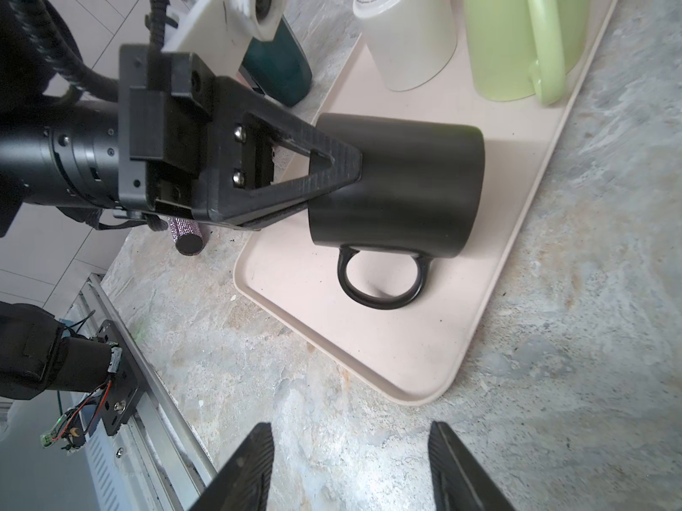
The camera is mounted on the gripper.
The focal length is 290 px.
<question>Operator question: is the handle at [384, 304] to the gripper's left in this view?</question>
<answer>no</answer>
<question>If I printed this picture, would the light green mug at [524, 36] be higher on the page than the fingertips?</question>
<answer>Yes.</answer>
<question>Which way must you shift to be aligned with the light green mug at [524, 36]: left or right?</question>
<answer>For the light green mug at [524, 36], it's right.</answer>
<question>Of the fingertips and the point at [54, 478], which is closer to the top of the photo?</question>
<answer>The fingertips are nearer the top of the photo than the point at [54, 478].</answer>
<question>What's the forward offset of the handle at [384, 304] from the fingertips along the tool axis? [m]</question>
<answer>Something like 0.124 metres.</answer>
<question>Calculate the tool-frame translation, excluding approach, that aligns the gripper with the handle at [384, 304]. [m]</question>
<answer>The gripper should go 0.030 metres to the right and 0.030 metres down.</answer>
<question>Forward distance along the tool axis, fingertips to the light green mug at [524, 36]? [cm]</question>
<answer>18.5 centimetres.</answer>
